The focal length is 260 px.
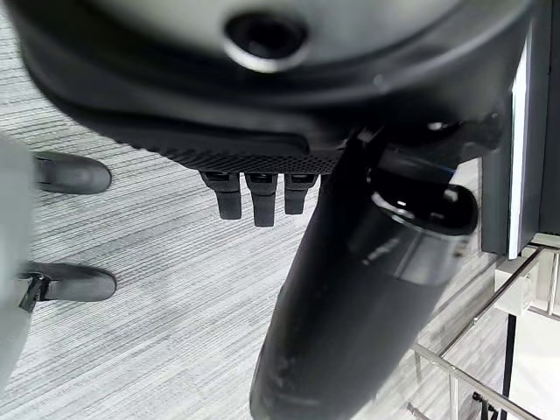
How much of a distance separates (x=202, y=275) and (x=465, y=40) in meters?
0.657

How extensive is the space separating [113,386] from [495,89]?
770mm

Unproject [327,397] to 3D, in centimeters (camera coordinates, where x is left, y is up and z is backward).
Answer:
(-1.0, -5.1, -7.6)

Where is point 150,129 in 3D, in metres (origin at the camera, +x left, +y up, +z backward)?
(0.033, 0.021, -0.061)

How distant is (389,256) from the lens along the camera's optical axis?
0.058 m

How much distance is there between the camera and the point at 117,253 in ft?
1.738

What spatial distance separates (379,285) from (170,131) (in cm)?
6.0

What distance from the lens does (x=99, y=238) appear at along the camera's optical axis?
0.509 meters

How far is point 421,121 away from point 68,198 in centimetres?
59.9

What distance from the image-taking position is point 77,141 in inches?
18.54

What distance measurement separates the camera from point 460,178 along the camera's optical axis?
3.880 feet

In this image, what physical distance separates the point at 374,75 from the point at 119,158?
0.578m

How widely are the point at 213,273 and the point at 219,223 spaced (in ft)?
0.407

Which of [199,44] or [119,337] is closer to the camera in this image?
[199,44]

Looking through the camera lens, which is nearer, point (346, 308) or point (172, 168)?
point (346, 308)

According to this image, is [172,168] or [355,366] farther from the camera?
[172,168]

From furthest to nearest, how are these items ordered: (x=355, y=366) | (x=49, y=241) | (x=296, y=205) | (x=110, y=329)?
(x=110, y=329) > (x=49, y=241) > (x=296, y=205) > (x=355, y=366)

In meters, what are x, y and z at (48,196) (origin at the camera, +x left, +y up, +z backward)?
(0.425, 0.042, -0.460)

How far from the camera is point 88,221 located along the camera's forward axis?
49.7cm

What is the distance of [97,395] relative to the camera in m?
0.554

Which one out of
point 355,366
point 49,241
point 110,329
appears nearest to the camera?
point 355,366

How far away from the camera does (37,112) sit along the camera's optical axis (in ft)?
1.441

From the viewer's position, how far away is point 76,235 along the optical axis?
490mm
